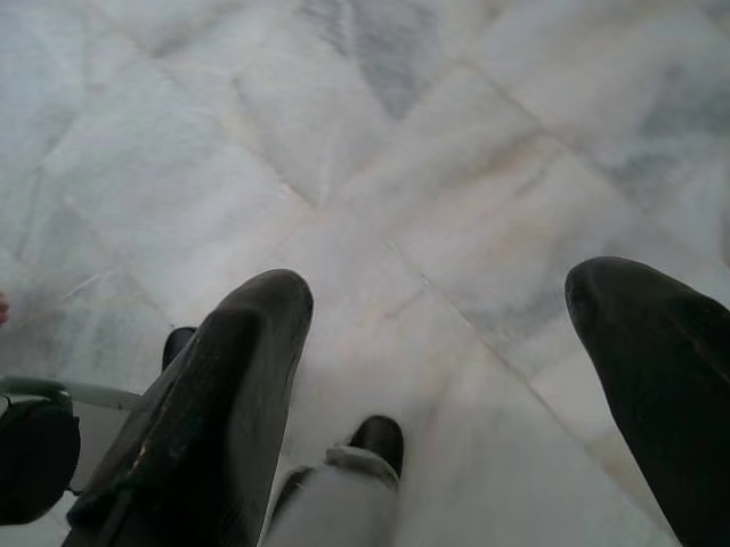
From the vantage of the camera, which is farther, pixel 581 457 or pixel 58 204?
pixel 58 204

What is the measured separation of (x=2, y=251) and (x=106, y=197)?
17.7 cm

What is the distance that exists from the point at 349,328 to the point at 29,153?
1.870ft

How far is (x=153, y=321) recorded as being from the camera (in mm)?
657

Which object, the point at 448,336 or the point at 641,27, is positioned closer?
the point at 448,336

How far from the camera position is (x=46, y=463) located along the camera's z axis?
0.314 m

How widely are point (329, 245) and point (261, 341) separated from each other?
0.584 m

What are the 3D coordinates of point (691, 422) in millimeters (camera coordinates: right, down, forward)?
(46, 21, 65)

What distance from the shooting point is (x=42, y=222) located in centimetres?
69.0

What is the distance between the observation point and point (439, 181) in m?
0.651

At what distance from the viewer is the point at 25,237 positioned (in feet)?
2.262

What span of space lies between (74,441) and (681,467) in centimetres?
38.8

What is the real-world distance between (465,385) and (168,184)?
1.686 ft

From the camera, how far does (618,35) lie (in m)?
0.708

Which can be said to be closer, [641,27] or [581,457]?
[581,457]

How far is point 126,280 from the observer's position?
667 millimetres

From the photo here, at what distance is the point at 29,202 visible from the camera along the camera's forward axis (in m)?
0.698

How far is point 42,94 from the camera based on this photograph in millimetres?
739

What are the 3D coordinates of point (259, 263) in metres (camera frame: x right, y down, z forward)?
(-0.150, -0.010, 0.655)

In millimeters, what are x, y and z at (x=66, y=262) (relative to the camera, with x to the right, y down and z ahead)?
(-440, -13, 678)

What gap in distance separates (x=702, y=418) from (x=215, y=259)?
0.653 m
